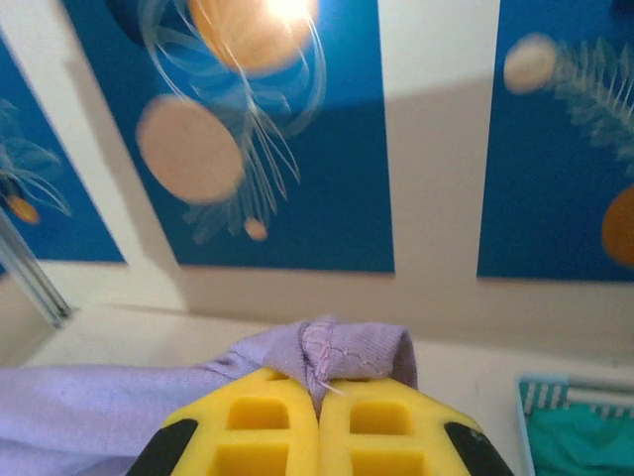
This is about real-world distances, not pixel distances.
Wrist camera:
> how far away is pixel <184, 185> from pixel <428, 52>
Tell me briefly.
They're about 41.5 cm apart.
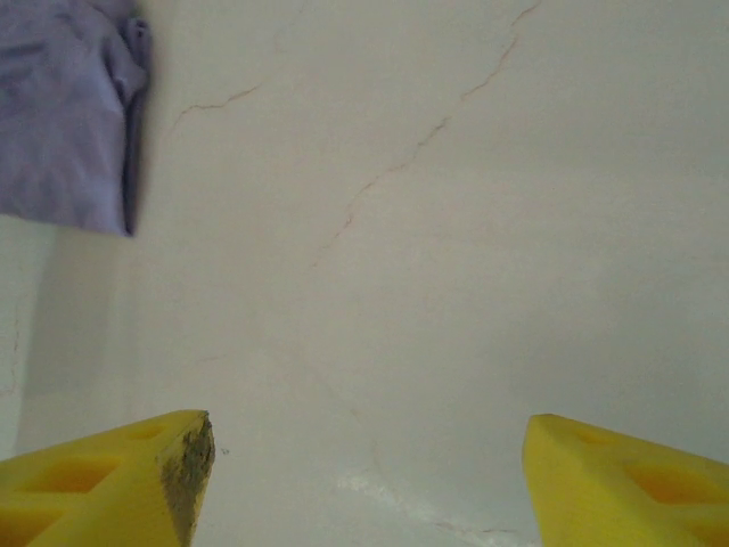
> how far away is pixel <529, 143> from pixel <684, 256>
Tell me briefly.
They're about 7.2 cm apart.
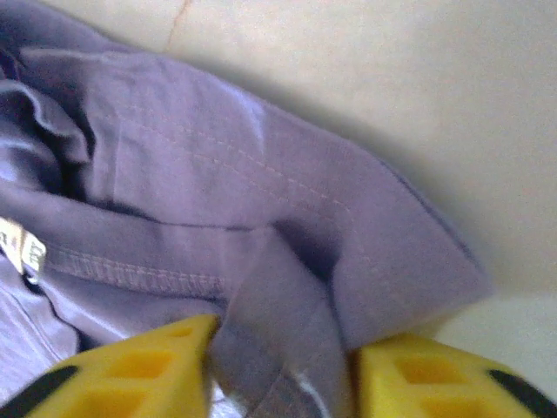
> how far away is pixel <401, 224> from pixel <260, 25>
Tell me briefly.
They're about 5.4 cm apart.
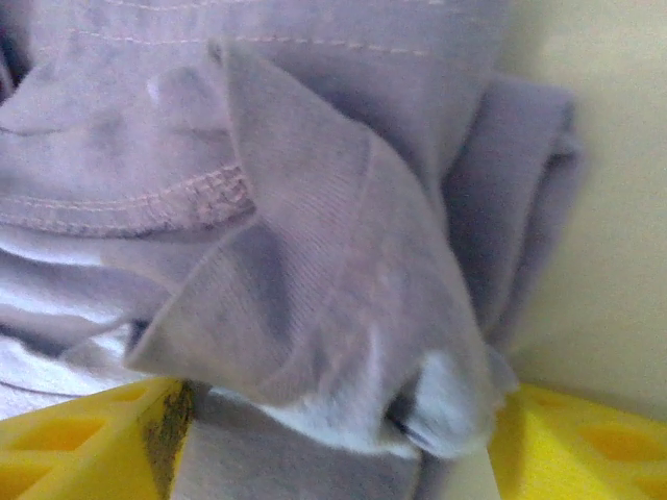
> how far away is pixel <310, 50> from pixel <304, 364>
Tell me briefly.
They're about 6.1 cm apart.
